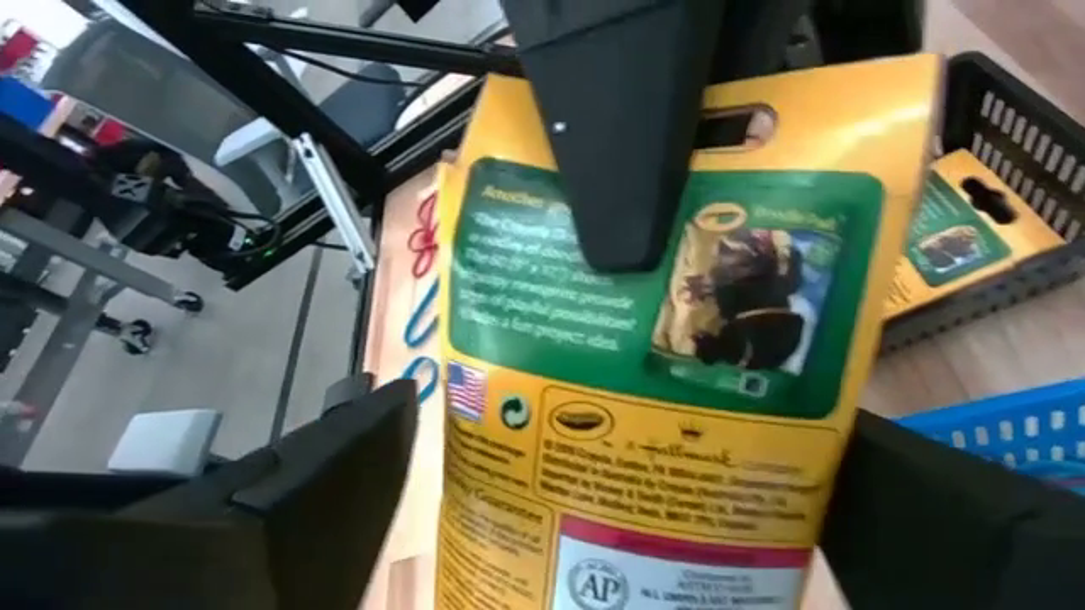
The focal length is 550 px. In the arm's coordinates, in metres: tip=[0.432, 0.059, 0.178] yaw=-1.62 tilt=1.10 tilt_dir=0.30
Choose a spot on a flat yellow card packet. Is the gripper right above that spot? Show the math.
Flat yellow card packet: at (660, 339)
Spot straight below the gripper: (596, 400)
Error right in the picture ≈ 0.025 m
Error up in the picture ≈ -0.010 m, ignoring height (the point only appears above the landing spot because of the viewpoint)
Picture right, in the arm's axes = (cos(yaw), sin(yaw)) = (cos(-1.62), sin(-1.62)) = (-0.049, -0.999)
Picture up, in the arm's axes = (-sin(yaw), cos(yaw)) = (0.999, -0.049)
Move = error right × picture right + error up × picture up = 0.025 × (-0.049, -0.999) + (-0.010) × (0.999, -0.049) = (-0.011, -0.024) m
Target = tip + move = (0.432, 0.059) + (-0.011, -0.024) = (0.421, 0.035) m
Length of the move = √((-0.011)² + (-0.024)²) = 0.026 m
Lined up (within 0.02 m)? 0.026 ≥ 0.02, so no
